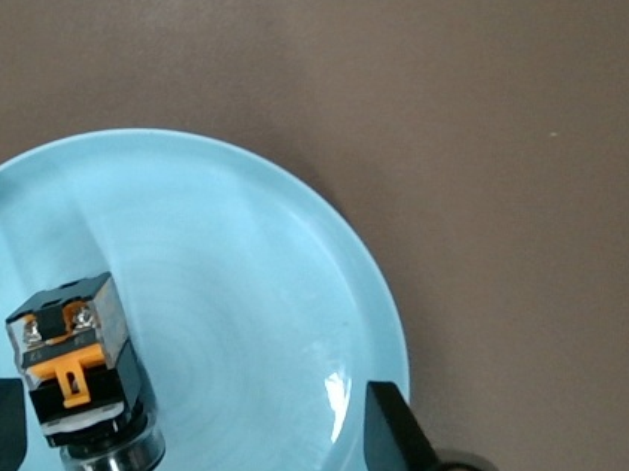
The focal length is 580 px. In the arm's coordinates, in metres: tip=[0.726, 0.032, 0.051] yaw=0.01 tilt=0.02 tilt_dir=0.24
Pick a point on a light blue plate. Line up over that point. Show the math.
Light blue plate: pixel (261, 307)
Where the gripper would land: (201, 347)
Error right in the picture: about 0.023 m
Error up in the picture: about 0.015 m
Picture right, in the arm's axes = (cos(yaw), sin(yaw)) = (cos(0.01), sin(0.01)) = (1.000, 0.010)
Picture up, in the arm's axes = (-sin(yaw), cos(yaw)) = (-0.010, 1.000)
Move = error right * picture right + error up * picture up = 0.023 * (1.000, 0.010) + 0.015 * (-0.010, 1.000) = (0.023, 0.015) m
Target = tip + move = (0.726, 0.032) + (0.023, 0.015) = (0.749, 0.047) m
Distance to move = sqrt(0.023^2 + 0.015^2) = 0.027 m
Lined up before moving (within 0.02 m)? 0.027 >= 0.02, so no
